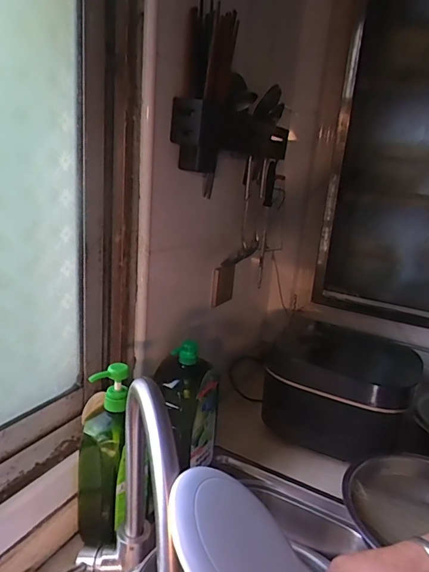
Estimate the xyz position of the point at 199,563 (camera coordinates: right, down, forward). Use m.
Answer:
(-0.009, 0.175, 0.268)

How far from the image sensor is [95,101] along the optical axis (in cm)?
58.1

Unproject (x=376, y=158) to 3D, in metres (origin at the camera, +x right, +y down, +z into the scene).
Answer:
(0.371, -0.292, 0.974)

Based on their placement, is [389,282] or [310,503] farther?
[389,282]

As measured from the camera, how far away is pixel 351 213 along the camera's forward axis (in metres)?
1.056

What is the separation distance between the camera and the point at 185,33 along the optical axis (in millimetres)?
626

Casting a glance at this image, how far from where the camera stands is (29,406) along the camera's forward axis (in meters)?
0.597

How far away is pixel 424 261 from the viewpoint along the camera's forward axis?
97.9cm

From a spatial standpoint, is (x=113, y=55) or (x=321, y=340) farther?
(x=321, y=340)

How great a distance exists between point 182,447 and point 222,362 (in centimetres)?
30.4

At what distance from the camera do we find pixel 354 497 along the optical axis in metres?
0.700

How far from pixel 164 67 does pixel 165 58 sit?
0.013 metres

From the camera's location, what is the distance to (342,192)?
1.038m

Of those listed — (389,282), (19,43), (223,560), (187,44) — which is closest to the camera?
(223,560)

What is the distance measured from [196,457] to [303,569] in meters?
0.436

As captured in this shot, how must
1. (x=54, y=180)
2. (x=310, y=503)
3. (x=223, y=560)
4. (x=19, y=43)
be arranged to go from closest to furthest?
(x=223, y=560) → (x=19, y=43) → (x=54, y=180) → (x=310, y=503)

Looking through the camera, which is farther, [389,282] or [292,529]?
[389,282]

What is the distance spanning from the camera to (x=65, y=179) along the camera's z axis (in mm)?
581

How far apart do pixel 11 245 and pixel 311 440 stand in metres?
0.649

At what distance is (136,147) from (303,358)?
1.572 ft

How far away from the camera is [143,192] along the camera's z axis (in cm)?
66.2

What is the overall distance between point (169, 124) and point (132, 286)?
10.48 inches

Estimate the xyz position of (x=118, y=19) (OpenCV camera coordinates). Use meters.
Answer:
(-0.136, -0.377, 0.603)
